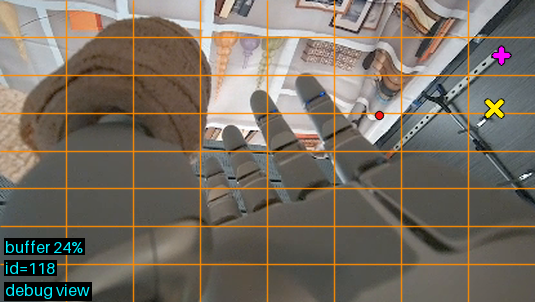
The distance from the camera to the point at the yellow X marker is 160.2 centimeters.
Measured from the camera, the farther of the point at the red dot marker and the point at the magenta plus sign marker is the point at the magenta plus sign marker.
